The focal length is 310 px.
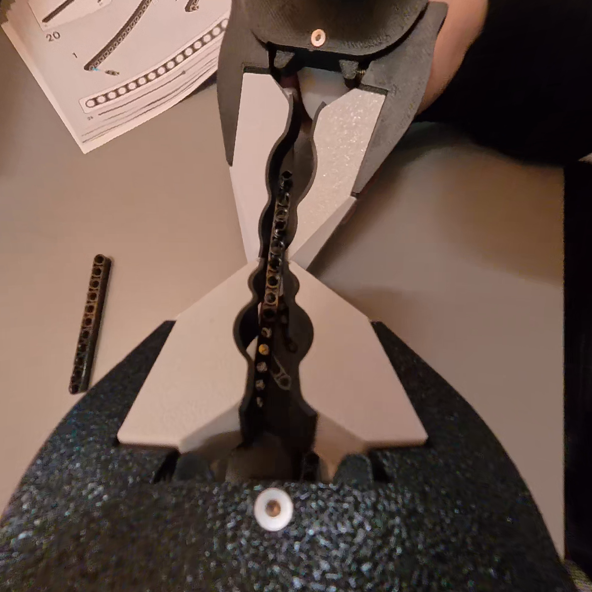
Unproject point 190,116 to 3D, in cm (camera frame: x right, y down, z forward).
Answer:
(-7.8, -13.2, 22.3)

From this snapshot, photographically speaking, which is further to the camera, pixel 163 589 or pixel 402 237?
pixel 402 237

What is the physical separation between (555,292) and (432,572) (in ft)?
0.819

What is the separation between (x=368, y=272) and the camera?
218 millimetres

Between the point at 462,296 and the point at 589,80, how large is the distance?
0.463ft

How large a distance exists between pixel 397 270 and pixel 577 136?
149 millimetres

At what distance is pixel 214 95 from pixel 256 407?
22.4 cm

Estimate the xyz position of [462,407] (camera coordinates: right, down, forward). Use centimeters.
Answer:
(3.8, 2.5, 7.4)

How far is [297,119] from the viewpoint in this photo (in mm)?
149

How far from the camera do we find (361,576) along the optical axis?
0.144 feet

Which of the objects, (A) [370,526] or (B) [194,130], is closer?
(A) [370,526]

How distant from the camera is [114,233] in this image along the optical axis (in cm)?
20.3

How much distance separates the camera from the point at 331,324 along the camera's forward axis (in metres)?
0.097

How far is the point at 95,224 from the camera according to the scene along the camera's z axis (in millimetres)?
202

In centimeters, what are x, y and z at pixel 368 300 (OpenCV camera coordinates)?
(4.8, 0.3, 21.5)

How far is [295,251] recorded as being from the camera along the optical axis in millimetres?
154

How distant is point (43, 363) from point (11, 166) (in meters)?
0.138

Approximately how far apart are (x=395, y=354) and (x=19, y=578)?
0.084 metres

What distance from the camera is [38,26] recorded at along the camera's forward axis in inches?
8.69

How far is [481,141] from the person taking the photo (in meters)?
0.245
